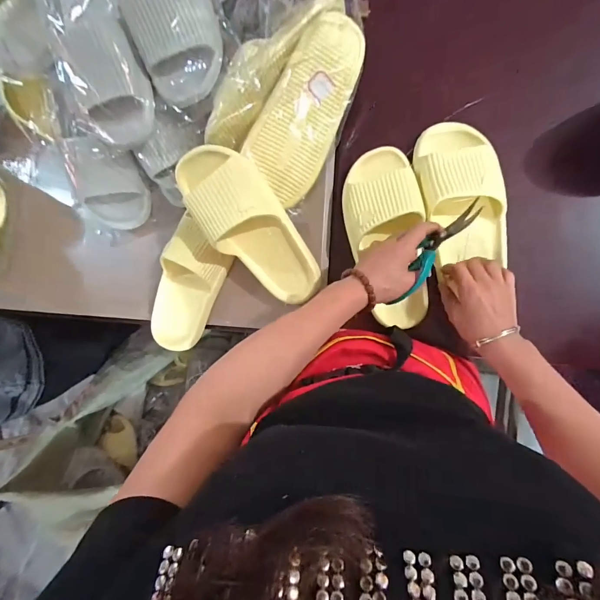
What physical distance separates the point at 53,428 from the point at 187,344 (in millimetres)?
567

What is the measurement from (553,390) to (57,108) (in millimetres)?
730

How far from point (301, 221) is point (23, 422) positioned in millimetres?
1541

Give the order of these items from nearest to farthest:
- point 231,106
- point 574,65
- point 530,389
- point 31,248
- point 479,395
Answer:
point 530,389
point 479,395
point 231,106
point 574,65
point 31,248

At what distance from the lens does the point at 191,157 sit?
1.474 feet

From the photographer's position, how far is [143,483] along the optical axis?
21.9 centimetres

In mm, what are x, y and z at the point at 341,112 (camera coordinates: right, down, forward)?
(55, -253, 467)

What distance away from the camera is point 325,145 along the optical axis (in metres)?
0.480

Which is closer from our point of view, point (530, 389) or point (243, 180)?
point (530, 389)

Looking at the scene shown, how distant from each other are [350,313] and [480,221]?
0.236m

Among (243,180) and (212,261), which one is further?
(212,261)

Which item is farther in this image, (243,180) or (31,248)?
(31,248)

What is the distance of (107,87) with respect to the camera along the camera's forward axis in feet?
1.421

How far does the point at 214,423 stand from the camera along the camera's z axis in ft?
0.881

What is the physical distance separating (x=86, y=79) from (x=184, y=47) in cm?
12.8

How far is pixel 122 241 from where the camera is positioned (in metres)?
0.586

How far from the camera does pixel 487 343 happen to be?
39.3 centimetres

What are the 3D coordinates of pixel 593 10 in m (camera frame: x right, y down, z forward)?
(0.413, -0.407, 0.487)

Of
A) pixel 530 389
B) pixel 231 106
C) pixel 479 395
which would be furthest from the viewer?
pixel 231 106

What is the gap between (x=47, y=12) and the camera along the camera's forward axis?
39.7cm

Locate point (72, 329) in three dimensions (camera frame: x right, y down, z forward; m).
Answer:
(-0.505, 0.065, 0.768)

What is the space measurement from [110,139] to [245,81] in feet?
0.672

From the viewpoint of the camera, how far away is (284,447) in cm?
20.1
